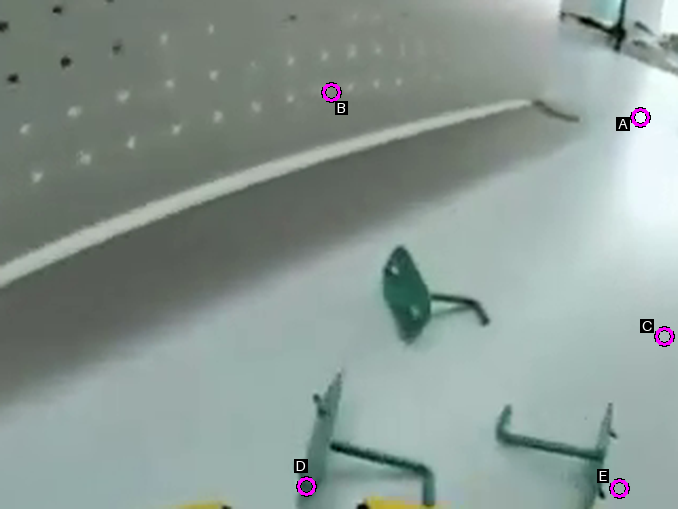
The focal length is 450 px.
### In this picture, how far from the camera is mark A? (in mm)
569

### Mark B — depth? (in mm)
287

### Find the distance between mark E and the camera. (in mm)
125

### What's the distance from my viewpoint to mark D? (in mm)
126

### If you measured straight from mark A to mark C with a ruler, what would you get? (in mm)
552

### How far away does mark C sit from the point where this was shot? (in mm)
190

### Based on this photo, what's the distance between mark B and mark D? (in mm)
241

